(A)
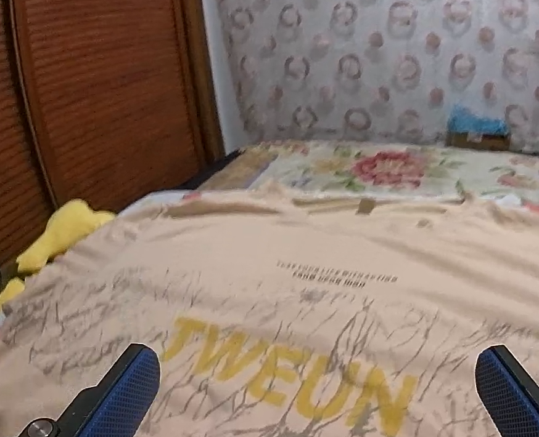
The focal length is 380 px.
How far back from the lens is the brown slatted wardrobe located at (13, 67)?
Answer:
Around 0.697 metres.
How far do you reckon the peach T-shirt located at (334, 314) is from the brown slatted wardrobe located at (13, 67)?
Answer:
Roughly 0.881 metres.
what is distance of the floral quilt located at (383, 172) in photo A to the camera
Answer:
1.198 metres.
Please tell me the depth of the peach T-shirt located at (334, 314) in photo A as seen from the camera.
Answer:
It's about 0.294 metres away.
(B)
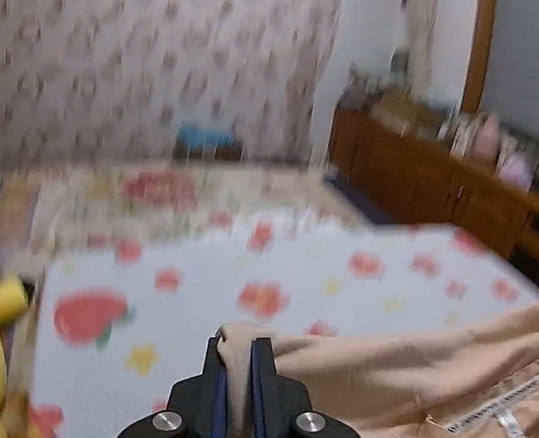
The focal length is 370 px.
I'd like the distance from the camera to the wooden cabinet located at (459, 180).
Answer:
1.462 metres from the camera.
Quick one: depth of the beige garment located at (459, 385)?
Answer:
Somewhere near 0.154 metres.
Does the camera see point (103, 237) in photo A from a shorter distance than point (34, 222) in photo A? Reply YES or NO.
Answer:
YES.
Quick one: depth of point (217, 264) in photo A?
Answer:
Depth: 0.386 metres.
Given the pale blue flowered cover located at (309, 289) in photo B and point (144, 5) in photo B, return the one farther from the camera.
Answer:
Point (144, 5) in photo B is farther.
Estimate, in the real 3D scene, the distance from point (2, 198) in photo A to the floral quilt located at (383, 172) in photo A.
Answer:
Roughly 1.091 metres.
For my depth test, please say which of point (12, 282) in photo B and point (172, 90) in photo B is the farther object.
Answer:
My answer is point (172, 90) in photo B.
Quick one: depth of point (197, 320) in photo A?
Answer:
Looks like 0.315 metres.
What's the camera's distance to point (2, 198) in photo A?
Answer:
It's about 0.728 metres away.
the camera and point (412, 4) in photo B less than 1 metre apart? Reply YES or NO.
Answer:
NO.
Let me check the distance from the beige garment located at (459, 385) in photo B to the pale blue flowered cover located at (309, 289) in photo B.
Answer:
It comes to 0.242 metres.
